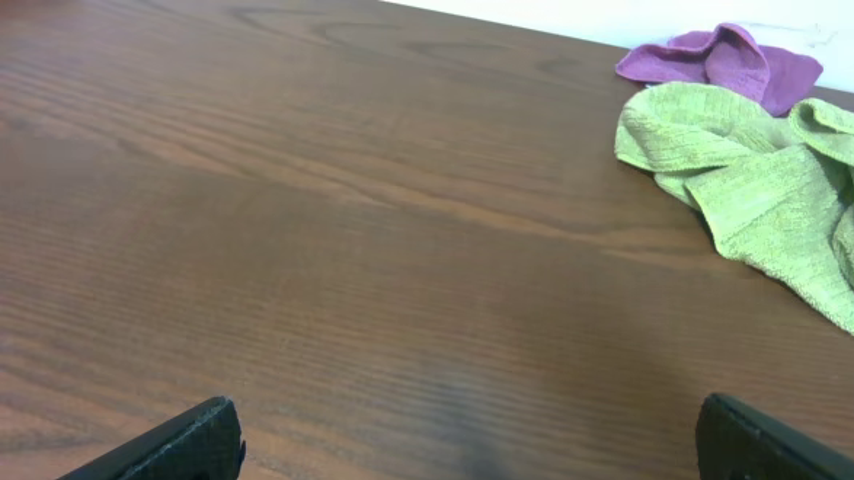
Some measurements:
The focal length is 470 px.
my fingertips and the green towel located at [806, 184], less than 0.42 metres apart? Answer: yes
